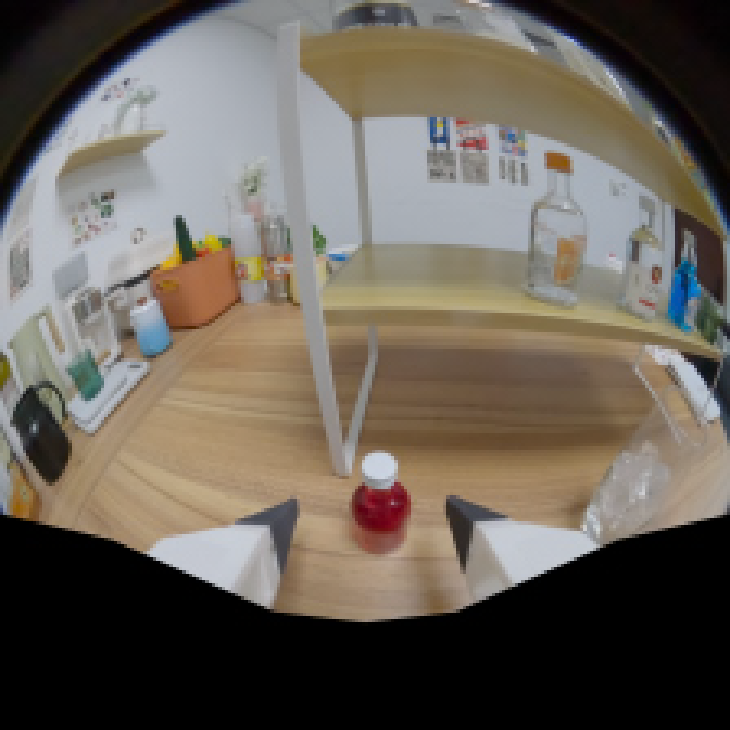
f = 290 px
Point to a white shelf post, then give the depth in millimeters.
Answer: x=304, y=229, 126 mm
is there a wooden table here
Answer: Yes.
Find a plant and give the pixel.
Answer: x=252, y=180
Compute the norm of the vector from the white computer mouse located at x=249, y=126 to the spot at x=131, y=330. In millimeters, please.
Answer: White computer mouse not visible.
